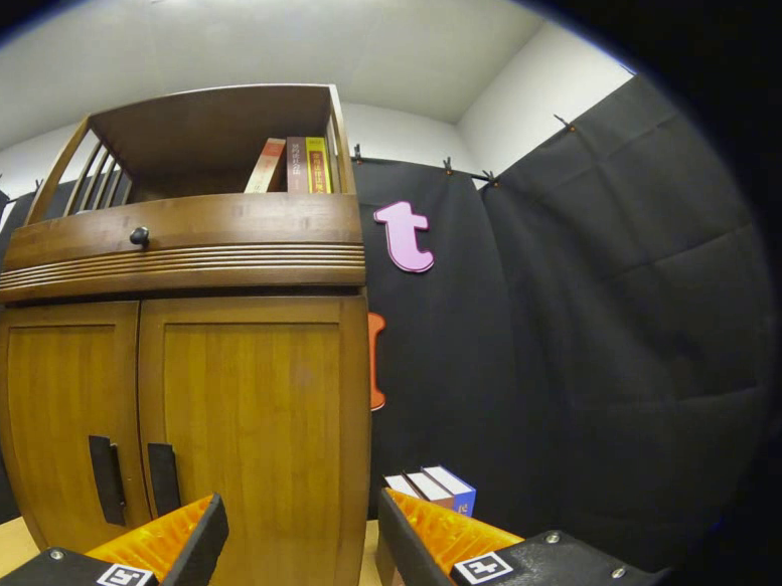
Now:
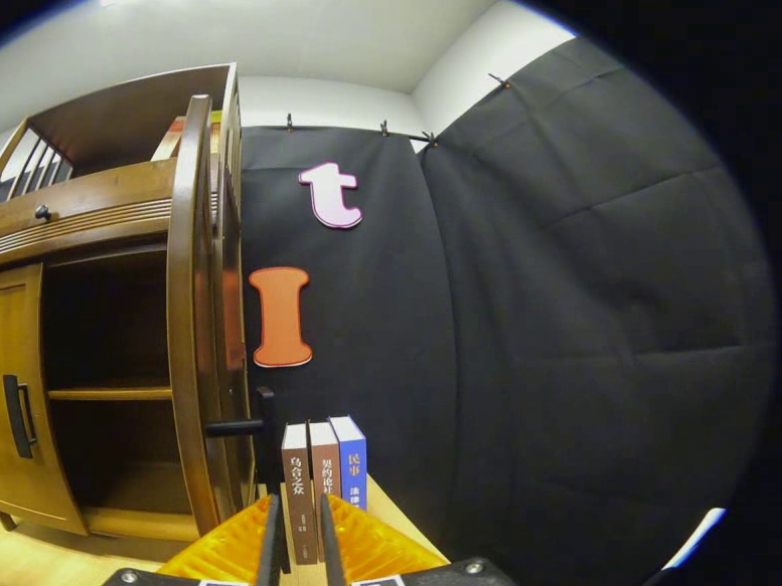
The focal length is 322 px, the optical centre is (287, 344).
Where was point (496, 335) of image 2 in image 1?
[557, 381]
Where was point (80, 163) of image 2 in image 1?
[140, 176]
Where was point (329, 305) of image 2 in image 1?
[404, 351]
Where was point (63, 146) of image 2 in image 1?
[126, 154]
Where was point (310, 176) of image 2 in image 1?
[385, 215]
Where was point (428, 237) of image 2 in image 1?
[494, 283]
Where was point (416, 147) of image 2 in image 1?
[477, 186]
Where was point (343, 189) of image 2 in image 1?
[416, 231]
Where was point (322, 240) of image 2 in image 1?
[397, 284]
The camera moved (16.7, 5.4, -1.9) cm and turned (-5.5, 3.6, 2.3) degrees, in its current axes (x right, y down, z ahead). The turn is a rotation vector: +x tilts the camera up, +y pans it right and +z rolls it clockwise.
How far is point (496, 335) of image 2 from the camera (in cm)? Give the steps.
Same point in image 1: (557, 381)
Lens distortion: too large to triangulate
Depth ≈ 79.3 cm
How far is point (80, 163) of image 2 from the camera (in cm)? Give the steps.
Same point in image 1: (140, 176)
Lens distortion: too large to triangulate
Depth ≈ 77.3 cm
